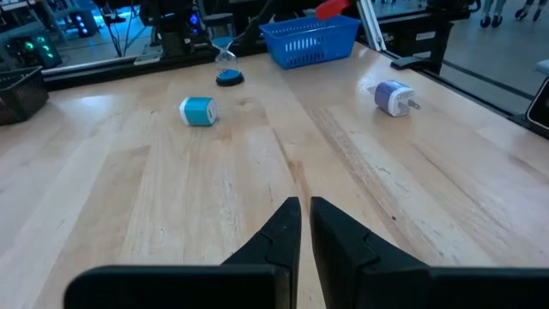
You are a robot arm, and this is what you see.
Measured from the camera, the spot at pixel (204,44) is 58 cm away.
The camera sees the spot at pixel (428,154) at a depth of 25 cm.
The range from the camera to the spot at pixel (318,116) is 33 cm.
The distance from the camera to the spot at pixel (404,175) is 23 cm.
The depth of the spot at pixel (147,63) is 53 cm.
Comparing the spot at pixel (498,136) and the spot at pixel (308,271), the more distant object is the spot at pixel (498,136).
